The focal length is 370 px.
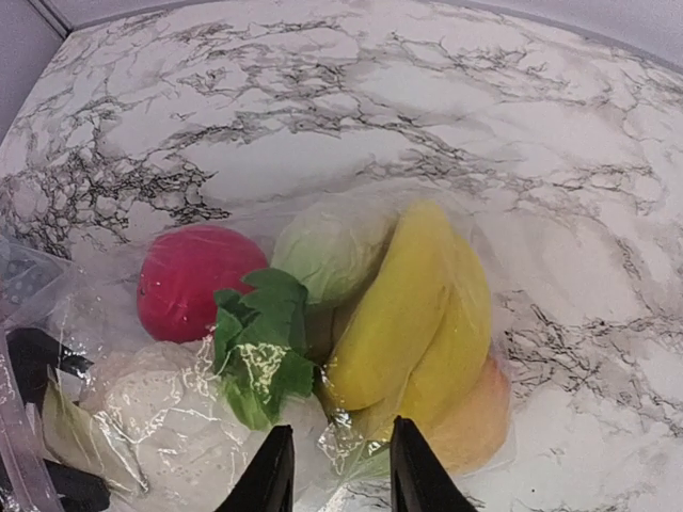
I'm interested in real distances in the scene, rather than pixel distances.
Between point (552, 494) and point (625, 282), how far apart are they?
0.180 meters

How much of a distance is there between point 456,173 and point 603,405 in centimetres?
22.7

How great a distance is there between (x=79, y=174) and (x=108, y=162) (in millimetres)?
51

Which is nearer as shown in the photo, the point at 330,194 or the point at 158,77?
the point at 330,194

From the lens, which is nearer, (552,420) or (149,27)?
(552,420)

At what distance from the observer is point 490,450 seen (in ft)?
0.564

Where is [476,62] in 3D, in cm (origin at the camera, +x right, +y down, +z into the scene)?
(14.6, -19.4, 32.1)

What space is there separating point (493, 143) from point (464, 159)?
0.110 feet

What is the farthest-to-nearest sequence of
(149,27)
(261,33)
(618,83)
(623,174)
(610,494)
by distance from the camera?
(149,27)
(261,33)
(618,83)
(623,174)
(610,494)

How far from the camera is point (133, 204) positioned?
337 mm

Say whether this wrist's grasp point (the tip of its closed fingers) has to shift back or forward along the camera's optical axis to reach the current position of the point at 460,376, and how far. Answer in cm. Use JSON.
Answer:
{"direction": "forward", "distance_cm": 6.6}

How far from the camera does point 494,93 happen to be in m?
0.307

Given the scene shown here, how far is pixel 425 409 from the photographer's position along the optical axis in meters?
0.157

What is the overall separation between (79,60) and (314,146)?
0.496 metres

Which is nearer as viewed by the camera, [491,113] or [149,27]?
[491,113]

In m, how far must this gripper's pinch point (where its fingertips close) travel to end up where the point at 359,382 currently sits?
0.051

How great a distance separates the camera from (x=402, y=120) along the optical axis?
313 mm

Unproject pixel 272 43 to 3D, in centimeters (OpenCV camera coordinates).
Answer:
(-7.0, -24.2, 37.3)

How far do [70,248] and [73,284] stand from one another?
46 mm

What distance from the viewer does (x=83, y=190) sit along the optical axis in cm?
36.0

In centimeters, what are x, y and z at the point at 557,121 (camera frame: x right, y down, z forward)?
(21.2, -12.5, 28.9)

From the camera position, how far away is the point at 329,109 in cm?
32.9

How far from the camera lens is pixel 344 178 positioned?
12.00 inches

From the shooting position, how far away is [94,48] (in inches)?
18.18

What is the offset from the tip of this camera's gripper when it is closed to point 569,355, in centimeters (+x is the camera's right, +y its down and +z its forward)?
(17.7, 2.7, 13.9)

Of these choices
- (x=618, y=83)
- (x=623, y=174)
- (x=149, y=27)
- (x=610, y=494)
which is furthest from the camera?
(x=149, y=27)

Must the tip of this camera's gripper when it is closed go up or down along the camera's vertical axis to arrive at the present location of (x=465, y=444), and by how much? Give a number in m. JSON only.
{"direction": "down", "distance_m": 0.048}
